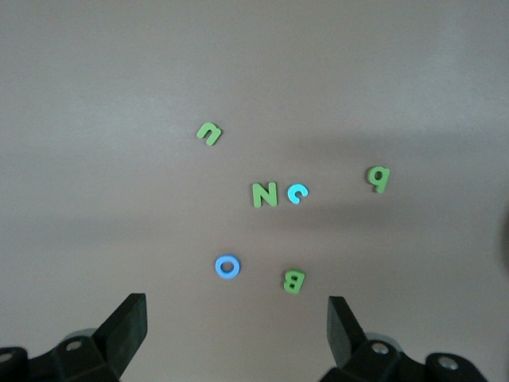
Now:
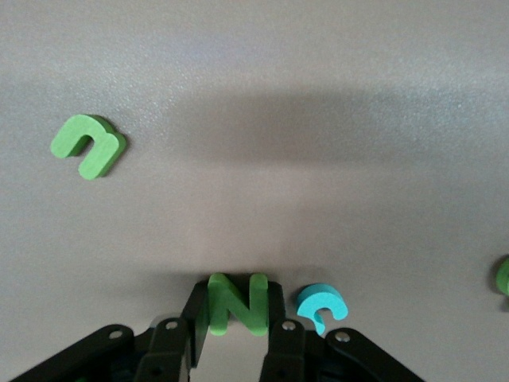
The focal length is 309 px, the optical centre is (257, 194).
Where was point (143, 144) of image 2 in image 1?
[227, 133]
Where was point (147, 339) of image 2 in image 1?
on the gripper
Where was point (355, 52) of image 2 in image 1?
[299, 95]
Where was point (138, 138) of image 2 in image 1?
[225, 131]
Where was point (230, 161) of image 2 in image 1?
[258, 137]
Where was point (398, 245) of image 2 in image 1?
[325, 165]
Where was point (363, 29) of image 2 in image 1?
[301, 87]
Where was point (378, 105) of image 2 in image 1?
[309, 112]
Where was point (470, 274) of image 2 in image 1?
[356, 176]
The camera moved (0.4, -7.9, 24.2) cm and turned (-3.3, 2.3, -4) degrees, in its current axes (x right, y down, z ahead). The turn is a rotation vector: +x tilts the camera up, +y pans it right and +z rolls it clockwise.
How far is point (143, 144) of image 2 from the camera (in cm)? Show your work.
In image 1: (227, 133)
Lens distortion: small
Corrected for the turn = (227, 133) rotated by (3.3, -2.3, 4) degrees = (219, 112)
Disparity in x = 219 - 143 = 76 px
Pixels from centre = 219 - 257 = -38 px
Depth = (focal length * move right - pixels from centre * move ahead) / disparity = (309 * 0.4 - (-38) * 24.2) / 76 = (123.6 - (-919.6)) / 76 = 1043.2 / 76 = 13.7 cm
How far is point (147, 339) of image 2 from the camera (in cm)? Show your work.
In image 1: it moves with the camera, so can't triangulate
Estimated depth ~ 11.6 cm
